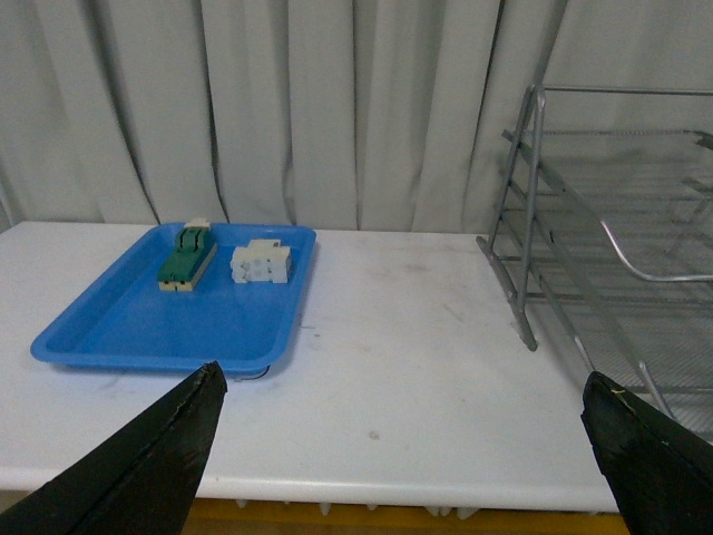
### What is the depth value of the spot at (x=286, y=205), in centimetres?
72.9cm

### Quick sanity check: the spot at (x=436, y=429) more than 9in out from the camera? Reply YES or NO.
YES

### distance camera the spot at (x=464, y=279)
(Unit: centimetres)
63.7cm

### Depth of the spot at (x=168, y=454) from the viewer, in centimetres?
7.7cm

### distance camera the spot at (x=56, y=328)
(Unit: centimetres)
47.6cm

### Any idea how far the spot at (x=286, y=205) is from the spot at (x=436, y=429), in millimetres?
450mm

